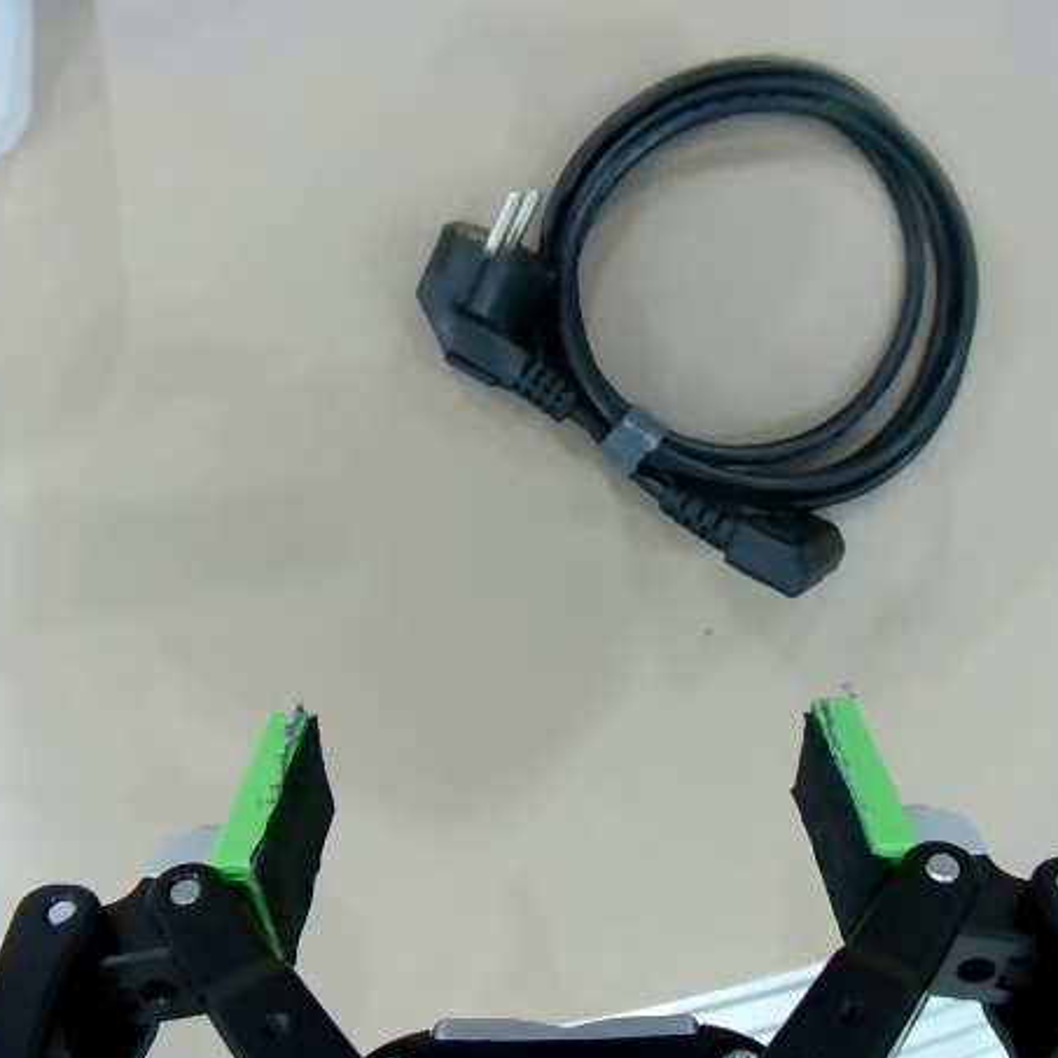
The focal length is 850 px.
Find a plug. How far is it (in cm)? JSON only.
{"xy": [484, 286], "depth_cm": 23.2}
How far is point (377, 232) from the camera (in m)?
0.256
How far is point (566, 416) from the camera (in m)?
0.253
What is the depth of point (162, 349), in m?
0.258
